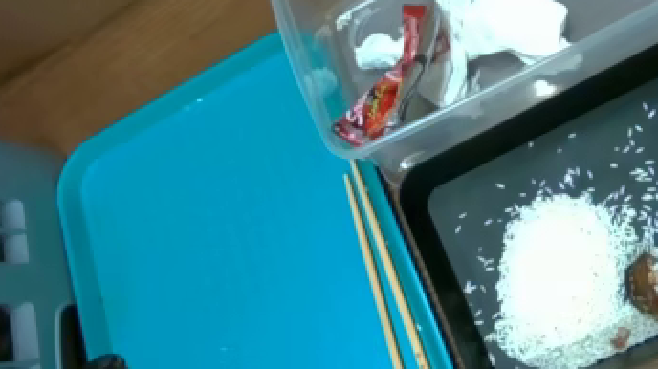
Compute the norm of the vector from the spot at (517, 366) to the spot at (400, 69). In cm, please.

23.5

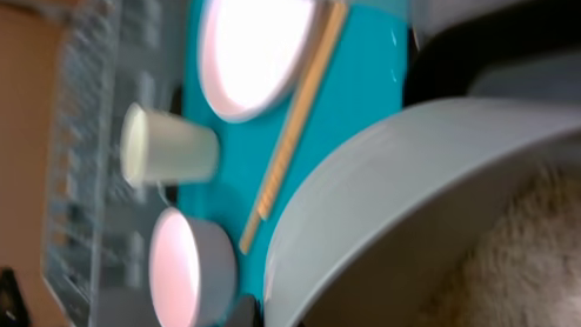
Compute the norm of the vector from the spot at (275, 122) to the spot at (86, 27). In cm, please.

56.8

